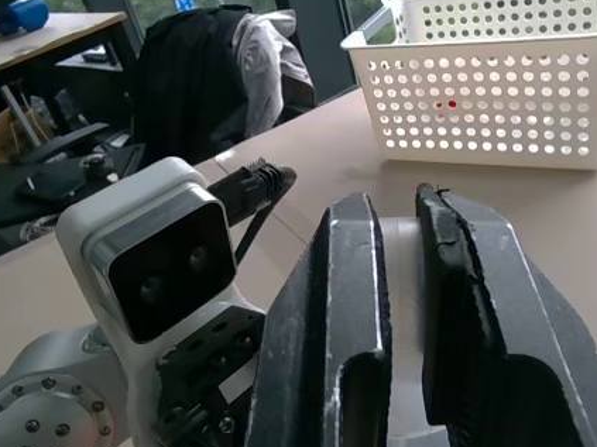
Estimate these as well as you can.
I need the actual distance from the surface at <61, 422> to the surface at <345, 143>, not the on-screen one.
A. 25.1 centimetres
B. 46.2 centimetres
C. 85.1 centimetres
B
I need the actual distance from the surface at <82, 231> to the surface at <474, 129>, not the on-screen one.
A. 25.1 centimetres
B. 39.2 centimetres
B
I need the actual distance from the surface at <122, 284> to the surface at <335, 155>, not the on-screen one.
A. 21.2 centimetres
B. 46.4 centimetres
B
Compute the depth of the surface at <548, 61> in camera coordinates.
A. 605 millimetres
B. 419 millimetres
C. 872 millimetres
B
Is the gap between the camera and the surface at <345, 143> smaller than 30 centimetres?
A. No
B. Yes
A
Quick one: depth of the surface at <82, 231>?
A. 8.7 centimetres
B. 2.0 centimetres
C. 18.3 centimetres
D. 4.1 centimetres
C
